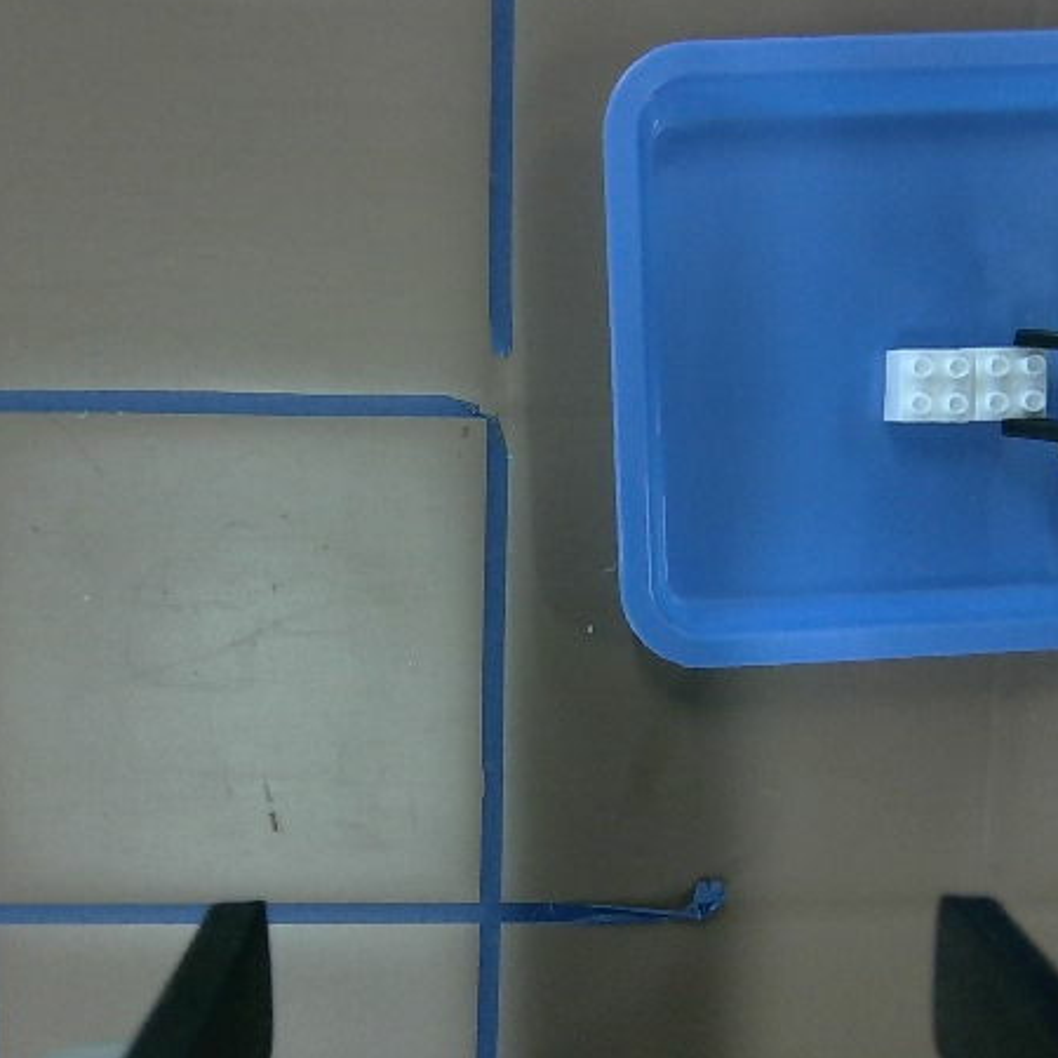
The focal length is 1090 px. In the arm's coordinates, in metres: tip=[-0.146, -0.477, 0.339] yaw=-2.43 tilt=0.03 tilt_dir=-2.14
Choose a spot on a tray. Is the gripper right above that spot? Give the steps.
Tray: pixel (828, 203)
Spot straight below the gripper: (526, 570)
Gap right in the image ≈ 0.138 m
Gap up in the image ≈ 0.168 m
Image right, in the arm's axes = (cos(yaw), sin(yaw)) = (cos(-2.43), sin(-2.43)) = (-0.757, -0.653)
Image up, in the arm's axes = (-sin(yaw), cos(yaw)) = (0.653, -0.757)
Move = gap right · image right + gap up · image up = 0.138 · (-0.757, -0.653) + 0.168 · (0.653, -0.757) = (0.005, -0.217) m
Goal = tip + move = (-0.146, -0.477) + (0.005, -0.217) = (-0.141, -0.694) m
Length of the move = √(0.005² + (-0.217)²) = 0.217 m
Lined up (within 0.02 m)? 0.217 ≥ 0.02, so no
